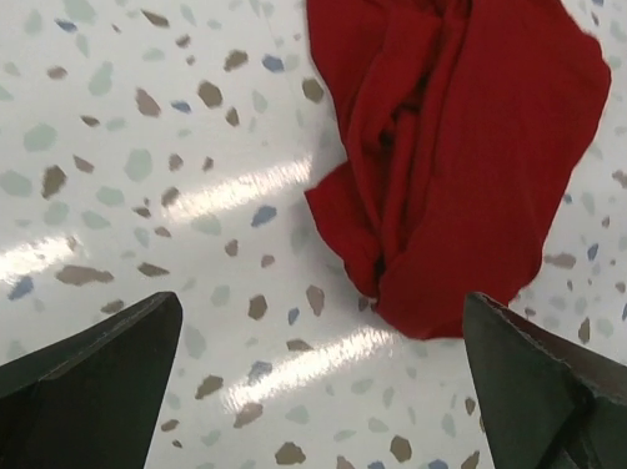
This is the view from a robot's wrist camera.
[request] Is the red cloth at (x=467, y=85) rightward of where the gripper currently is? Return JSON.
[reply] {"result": true}
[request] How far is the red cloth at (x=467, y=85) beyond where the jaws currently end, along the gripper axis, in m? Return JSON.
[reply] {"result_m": 0.190}
